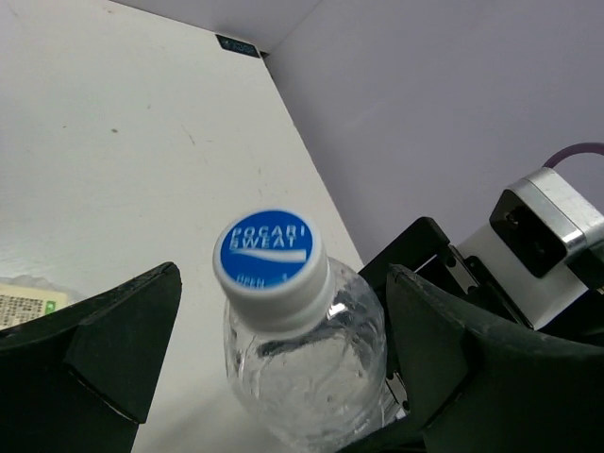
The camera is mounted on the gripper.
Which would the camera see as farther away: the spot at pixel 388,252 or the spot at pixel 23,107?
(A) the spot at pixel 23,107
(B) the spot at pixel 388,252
A
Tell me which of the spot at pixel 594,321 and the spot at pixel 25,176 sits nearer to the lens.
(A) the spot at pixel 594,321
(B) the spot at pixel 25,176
A
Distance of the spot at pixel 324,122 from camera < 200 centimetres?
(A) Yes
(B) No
A
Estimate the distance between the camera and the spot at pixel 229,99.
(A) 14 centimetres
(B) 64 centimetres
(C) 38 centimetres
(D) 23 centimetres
B
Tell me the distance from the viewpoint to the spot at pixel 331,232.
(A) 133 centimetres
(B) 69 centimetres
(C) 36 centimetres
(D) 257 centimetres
B
